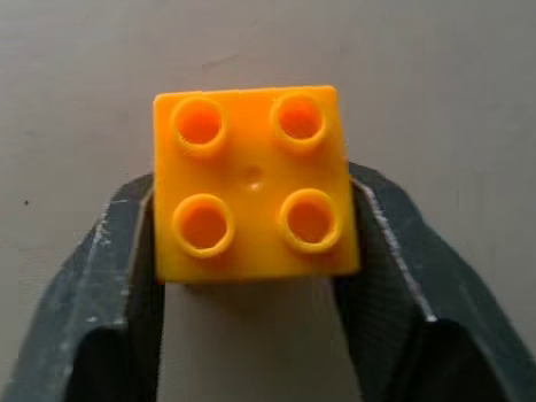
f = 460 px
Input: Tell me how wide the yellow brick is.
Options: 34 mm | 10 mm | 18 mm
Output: 34 mm
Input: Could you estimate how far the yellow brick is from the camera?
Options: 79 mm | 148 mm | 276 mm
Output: 79 mm
